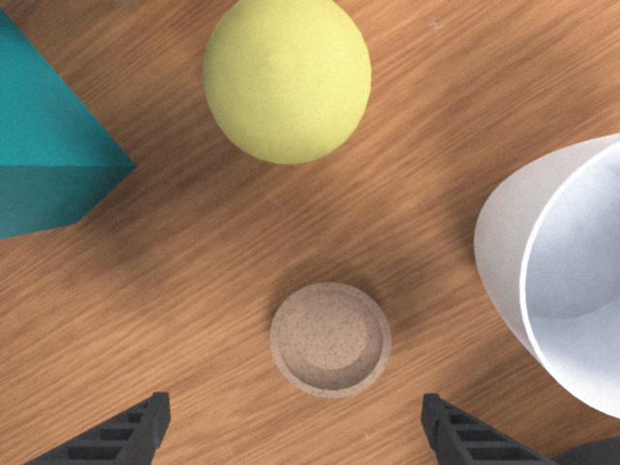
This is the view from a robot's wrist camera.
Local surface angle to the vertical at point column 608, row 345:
8°
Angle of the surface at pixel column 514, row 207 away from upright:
2°
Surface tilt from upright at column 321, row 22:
54°
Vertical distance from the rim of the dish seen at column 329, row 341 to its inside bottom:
0.6cm
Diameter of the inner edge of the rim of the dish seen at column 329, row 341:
4.5cm
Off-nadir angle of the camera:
10°
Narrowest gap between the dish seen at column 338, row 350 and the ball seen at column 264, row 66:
5.2cm
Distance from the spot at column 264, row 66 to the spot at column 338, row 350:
12.2cm
